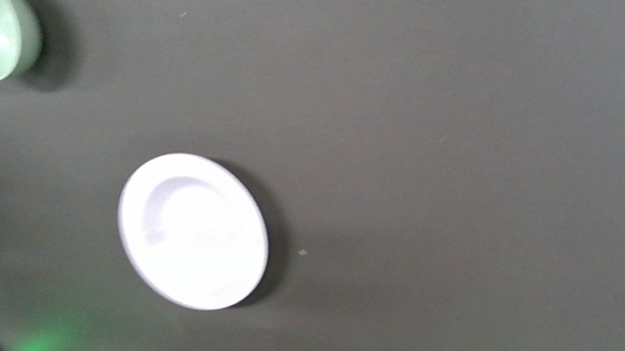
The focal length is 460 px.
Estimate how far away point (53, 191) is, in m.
0.68
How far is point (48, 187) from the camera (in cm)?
68.1
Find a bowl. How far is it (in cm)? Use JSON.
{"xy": [20, 36], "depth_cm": 56.2}
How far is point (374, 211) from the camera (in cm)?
57.0
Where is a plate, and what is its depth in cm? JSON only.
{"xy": [193, 233], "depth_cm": 63.2}
